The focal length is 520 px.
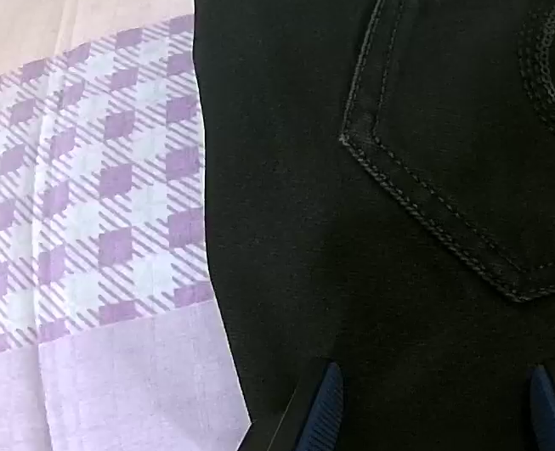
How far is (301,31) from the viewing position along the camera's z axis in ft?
0.55

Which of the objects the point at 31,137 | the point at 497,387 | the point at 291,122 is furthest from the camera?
the point at 31,137

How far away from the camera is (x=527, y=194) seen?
0.13m

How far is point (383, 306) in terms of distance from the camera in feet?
0.43

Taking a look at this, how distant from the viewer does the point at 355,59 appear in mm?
156

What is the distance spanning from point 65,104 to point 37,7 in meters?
0.09

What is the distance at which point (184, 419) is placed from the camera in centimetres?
14.5

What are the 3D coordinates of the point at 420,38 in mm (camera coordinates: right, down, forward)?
(42, -59, 153)

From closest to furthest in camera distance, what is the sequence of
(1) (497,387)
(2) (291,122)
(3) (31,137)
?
1. (1) (497,387)
2. (2) (291,122)
3. (3) (31,137)

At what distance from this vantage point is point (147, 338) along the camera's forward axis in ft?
0.52

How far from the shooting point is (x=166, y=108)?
20.4cm

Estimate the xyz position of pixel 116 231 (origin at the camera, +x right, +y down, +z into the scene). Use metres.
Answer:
(-0.057, 0.002, 0.179)

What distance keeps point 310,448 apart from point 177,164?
0.405 feet

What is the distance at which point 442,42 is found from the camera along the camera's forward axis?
0.15m

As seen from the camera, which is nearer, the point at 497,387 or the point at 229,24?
the point at 497,387

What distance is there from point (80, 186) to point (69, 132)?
3.1cm

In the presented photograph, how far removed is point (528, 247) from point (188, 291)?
0.10 m

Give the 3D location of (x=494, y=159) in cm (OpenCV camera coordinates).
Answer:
(6.0, -1.9, 13.6)

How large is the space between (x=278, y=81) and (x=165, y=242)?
0.06 metres

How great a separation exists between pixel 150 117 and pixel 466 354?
0.15 m

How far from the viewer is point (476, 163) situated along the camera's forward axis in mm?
137

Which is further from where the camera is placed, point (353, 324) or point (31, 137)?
point (31, 137)

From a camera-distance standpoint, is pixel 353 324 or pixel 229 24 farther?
pixel 229 24
